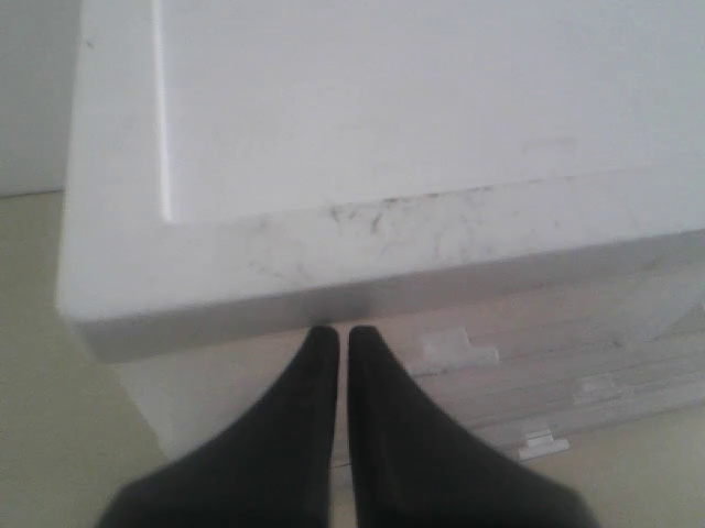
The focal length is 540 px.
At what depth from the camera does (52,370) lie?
0.333m

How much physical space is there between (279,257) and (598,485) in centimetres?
27.9

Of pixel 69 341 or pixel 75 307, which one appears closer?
pixel 75 307

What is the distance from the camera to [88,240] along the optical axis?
0.353 feet

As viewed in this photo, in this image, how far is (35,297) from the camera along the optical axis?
36.1 centimetres

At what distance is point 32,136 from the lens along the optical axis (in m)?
0.362

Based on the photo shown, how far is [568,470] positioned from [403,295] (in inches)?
9.72

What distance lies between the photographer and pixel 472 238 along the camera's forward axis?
0.119 m

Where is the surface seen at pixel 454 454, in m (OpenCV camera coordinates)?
(0.012, 0.025, 0.064)

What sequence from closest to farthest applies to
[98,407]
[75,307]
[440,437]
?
1. [440,437]
2. [75,307]
3. [98,407]

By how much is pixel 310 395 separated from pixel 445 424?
2.2cm

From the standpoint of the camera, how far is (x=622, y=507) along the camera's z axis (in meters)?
0.299

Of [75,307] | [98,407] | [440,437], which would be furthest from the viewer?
[98,407]

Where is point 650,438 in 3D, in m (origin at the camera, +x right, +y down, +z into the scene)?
(0.176, 0.117, 0.321)

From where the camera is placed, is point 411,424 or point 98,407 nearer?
point 411,424

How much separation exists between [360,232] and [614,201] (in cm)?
5.8

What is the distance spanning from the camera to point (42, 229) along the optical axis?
392 millimetres

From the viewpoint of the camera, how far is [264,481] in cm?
5.8

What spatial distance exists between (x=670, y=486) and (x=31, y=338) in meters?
0.389

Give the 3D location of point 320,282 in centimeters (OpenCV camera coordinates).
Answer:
(-0.6, 0.9, 11.1)

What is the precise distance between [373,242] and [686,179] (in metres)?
0.077

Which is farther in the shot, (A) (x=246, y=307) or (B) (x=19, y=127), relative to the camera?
(B) (x=19, y=127)

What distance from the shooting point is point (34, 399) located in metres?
0.322
